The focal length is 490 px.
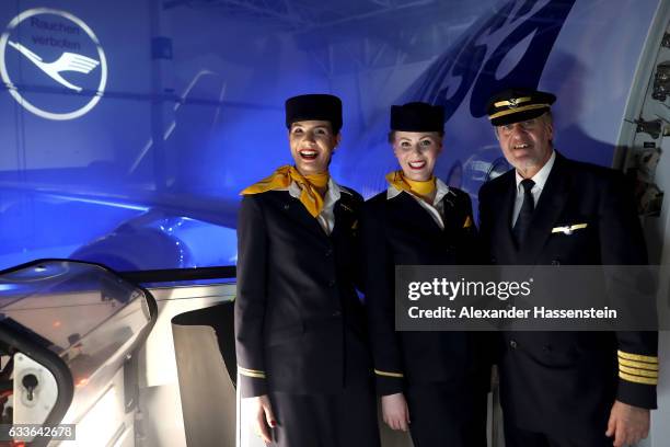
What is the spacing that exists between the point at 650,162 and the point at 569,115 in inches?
23.9

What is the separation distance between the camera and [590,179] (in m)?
1.67

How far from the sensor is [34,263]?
214 centimetres

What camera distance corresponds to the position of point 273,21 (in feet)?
8.39

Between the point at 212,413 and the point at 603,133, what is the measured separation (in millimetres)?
2654

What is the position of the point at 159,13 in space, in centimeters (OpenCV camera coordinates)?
(-87, -103, 241)

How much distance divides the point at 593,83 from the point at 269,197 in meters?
2.19

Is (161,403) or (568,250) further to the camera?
(161,403)

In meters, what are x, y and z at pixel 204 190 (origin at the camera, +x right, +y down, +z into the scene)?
(-0.68, -0.17, 2.54)

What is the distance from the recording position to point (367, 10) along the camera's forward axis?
8.84 feet

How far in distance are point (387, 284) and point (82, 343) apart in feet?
3.57

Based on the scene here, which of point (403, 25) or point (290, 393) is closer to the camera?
point (290, 393)

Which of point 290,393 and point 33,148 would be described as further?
point 33,148

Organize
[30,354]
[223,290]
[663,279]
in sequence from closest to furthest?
[30,354]
[663,279]
[223,290]

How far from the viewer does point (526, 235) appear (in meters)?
1.72

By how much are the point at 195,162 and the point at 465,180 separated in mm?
1524

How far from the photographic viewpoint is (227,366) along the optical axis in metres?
2.34

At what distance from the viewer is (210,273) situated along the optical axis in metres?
2.53

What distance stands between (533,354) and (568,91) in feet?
5.95

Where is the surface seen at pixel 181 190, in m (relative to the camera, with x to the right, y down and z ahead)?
(-0.79, -0.17, 2.51)

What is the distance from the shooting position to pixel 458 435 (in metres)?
1.71

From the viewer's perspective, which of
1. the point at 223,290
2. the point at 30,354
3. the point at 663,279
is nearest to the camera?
the point at 30,354

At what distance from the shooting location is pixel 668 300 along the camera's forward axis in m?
2.11
